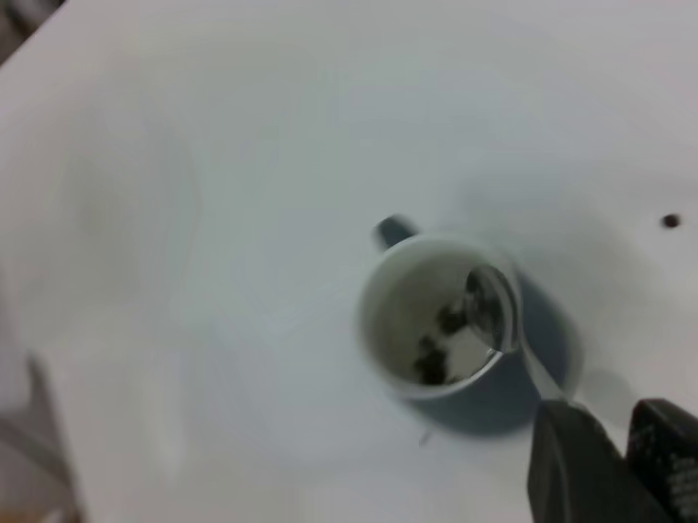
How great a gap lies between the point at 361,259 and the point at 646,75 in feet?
0.670

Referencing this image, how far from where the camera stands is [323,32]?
0.549 m

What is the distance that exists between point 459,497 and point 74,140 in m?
0.521

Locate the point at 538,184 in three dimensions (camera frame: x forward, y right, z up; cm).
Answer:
(40.2, 11.8, 5.0)

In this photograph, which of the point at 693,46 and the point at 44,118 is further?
the point at 44,118

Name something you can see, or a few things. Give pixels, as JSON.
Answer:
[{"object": "spoon", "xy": [491, 311]}, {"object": "cup", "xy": [512, 381]}]

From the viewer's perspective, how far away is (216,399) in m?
0.462

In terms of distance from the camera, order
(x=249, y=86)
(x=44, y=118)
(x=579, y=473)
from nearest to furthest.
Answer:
(x=579, y=473) → (x=249, y=86) → (x=44, y=118)

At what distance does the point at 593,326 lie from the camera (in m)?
0.358

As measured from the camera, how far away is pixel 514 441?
1.169ft

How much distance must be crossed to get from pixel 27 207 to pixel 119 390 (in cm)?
26.2

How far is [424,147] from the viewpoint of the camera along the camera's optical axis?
45.4 cm

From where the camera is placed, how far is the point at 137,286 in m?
0.544

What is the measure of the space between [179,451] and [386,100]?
29.0cm

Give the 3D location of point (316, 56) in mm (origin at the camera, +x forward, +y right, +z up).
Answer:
(541, -21, 172)

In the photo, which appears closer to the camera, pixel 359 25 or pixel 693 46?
pixel 693 46

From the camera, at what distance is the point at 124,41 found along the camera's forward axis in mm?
695

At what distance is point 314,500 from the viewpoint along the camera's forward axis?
400mm
